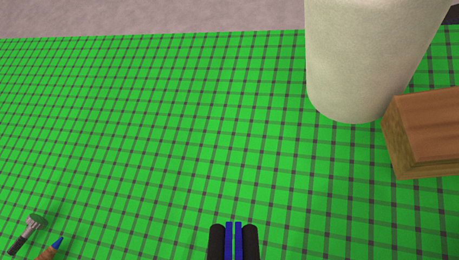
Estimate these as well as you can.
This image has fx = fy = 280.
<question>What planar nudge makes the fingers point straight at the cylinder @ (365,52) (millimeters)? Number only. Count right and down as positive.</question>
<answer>46, -60</answer>
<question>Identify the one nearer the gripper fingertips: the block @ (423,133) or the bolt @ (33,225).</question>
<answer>block</answer>
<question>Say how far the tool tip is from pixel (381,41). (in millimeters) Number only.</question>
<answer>85</answer>
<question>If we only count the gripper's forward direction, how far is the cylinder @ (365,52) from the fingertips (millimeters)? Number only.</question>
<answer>30</answer>
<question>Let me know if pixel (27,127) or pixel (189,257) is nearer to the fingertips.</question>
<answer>pixel (189,257)</answer>
